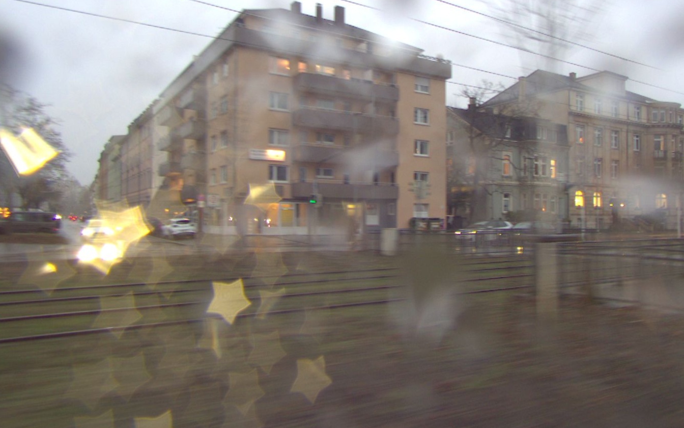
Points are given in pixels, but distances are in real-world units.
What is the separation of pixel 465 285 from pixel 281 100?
103ft

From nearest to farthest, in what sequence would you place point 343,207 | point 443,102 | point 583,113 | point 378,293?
point 378,293 → point 343,207 → point 443,102 → point 583,113

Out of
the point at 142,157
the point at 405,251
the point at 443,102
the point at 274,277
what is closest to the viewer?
the point at 274,277

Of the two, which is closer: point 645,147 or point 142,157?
point 645,147

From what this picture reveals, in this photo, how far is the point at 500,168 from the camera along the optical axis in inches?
2075

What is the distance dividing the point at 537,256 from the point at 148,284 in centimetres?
845

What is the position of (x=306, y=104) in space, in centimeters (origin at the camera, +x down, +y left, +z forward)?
(-861, 296, 4097)

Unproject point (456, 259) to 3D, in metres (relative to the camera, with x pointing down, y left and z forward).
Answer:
(1.51, -3.93, 17.19)

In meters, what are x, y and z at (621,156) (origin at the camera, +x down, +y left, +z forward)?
(-7.03, -35.77, 63.74)

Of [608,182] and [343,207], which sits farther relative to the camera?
[608,182]

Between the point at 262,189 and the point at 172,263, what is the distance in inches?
941

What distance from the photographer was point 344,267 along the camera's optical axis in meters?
14.5

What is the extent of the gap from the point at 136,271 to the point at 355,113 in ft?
100

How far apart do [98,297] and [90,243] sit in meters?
26.8

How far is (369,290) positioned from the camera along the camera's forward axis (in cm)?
1021

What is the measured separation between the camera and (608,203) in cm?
6250

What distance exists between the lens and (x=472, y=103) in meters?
45.4

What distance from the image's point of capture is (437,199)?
46.3 metres

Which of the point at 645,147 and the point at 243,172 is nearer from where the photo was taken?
the point at 243,172

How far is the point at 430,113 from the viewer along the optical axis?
45820 mm

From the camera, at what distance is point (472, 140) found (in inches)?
2103

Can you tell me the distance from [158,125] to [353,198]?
37.9 meters

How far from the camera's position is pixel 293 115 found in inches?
1557
